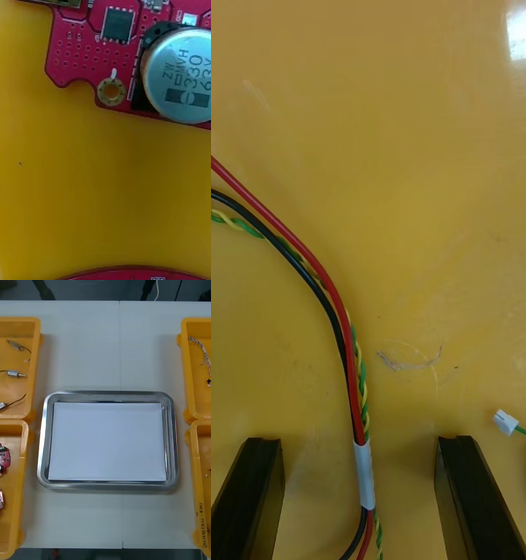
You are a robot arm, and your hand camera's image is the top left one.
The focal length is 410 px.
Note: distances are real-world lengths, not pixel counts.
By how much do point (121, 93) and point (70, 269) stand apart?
5.0 cm

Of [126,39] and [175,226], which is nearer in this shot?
[126,39]

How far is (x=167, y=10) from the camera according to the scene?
0.081 meters

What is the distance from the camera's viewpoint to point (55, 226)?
0.337 ft

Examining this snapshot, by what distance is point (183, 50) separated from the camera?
0.067 meters

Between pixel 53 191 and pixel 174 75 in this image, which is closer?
pixel 174 75

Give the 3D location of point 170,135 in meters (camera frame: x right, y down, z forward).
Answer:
(0.015, -0.001, 0.098)

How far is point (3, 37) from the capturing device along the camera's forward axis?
87 millimetres

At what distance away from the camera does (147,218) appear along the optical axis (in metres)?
0.105

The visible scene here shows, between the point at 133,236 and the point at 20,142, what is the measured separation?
3.7cm

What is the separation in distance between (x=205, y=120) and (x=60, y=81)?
3.1cm

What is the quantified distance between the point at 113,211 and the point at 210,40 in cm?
5.2

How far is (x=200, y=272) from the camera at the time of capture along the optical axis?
4.35 inches

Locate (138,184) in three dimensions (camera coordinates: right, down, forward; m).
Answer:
(0.008, 0.011, 0.101)

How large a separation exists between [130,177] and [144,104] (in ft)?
0.072

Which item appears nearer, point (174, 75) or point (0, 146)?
point (174, 75)

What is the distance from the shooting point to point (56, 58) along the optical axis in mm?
84

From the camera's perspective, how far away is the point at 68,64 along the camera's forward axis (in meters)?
0.084

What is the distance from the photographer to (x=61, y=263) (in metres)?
0.106

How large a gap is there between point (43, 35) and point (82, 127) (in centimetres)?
2.3

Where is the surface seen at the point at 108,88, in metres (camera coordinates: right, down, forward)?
(0.000, -0.011, 0.085)
